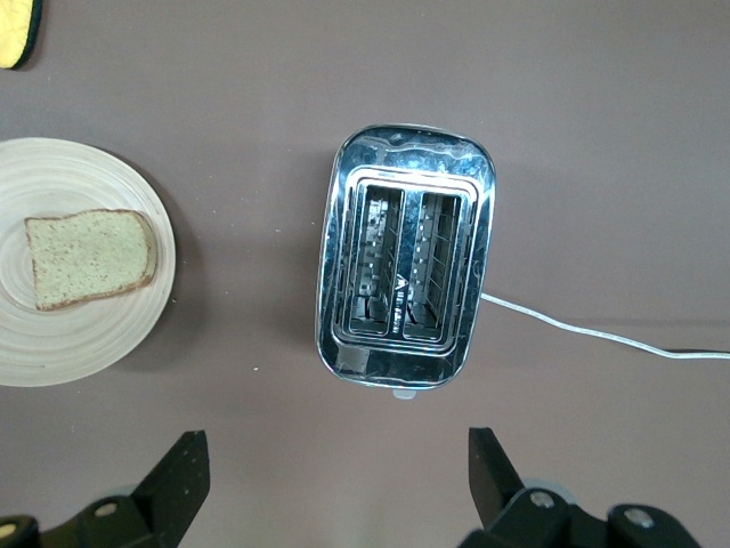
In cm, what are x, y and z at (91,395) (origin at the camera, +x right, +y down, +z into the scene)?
(-39.0, 16.9, 61.8)

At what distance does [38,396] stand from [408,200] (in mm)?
599

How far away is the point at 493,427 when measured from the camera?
0.63m

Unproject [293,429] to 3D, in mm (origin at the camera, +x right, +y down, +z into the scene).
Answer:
(-105, 219, 626)

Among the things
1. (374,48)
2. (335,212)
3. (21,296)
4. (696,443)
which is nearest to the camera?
(335,212)

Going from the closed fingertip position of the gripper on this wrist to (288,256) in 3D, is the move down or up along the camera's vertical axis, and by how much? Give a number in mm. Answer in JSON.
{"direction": "up", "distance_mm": 86}

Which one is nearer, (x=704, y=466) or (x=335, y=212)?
(x=335, y=212)

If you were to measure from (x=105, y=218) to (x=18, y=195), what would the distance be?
109mm

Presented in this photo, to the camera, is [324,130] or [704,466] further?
[704,466]

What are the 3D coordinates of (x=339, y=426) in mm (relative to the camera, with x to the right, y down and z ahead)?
(-40, 213, 625)

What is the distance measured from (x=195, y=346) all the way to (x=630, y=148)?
2.074 ft

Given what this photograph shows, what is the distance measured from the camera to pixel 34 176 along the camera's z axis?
1.771 feet

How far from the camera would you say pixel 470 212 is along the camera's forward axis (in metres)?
0.40

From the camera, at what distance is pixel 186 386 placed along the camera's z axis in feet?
2.02

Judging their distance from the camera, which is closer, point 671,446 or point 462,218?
point 462,218

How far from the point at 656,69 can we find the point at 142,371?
2.574ft

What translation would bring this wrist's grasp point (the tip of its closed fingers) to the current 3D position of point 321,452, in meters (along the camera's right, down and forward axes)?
(-0.056, 0.194, 0.468)

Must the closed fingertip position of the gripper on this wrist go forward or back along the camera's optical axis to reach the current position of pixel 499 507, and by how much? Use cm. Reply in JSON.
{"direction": "back", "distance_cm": 4.9}

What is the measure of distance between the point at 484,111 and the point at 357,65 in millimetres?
168

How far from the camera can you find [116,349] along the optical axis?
0.58 m

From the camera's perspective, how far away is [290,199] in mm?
573

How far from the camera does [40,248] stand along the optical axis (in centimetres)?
56.3

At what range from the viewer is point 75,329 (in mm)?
582

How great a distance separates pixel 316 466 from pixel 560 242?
462 mm

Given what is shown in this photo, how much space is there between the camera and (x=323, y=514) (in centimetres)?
64.9

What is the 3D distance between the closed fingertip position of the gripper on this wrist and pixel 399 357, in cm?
26.2

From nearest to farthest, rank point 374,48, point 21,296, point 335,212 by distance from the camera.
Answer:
1. point 335,212
2. point 374,48
3. point 21,296
